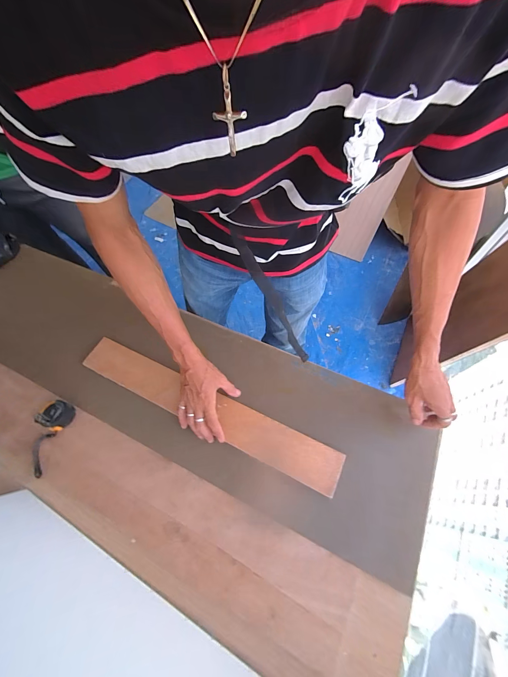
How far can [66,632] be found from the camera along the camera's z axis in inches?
19.60

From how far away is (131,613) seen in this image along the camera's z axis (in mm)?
559

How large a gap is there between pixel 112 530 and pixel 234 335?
1.461ft

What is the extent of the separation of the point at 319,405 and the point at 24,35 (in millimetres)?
610

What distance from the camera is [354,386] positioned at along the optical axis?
58.7 centimetres

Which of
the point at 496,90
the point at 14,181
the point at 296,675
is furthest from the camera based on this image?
the point at 14,181

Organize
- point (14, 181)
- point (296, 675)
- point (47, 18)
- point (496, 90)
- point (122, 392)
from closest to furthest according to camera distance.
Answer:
point (47, 18) < point (496, 90) < point (296, 675) < point (122, 392) < point (14, 181)

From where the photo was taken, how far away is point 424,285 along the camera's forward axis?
39.2cm

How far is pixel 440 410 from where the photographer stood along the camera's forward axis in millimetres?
467

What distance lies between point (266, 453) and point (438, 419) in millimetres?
321

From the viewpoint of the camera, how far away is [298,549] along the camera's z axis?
47.0cm

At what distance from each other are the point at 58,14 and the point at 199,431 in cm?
53.0

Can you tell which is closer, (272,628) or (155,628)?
(272,628)

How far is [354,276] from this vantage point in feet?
4.96

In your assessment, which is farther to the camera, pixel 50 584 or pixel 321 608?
pixel 50 584

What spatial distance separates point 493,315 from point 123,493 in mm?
1079

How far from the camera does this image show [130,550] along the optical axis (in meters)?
0.48

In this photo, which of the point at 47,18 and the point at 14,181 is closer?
the point at 47,18

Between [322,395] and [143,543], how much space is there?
0.44m

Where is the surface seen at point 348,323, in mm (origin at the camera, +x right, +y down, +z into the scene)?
(483, -79, 1394)

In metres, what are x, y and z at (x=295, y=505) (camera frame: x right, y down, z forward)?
(0.075, 0.307, 0.501)

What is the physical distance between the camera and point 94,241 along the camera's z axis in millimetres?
391

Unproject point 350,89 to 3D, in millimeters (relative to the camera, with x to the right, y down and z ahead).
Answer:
(67, -172, 188)
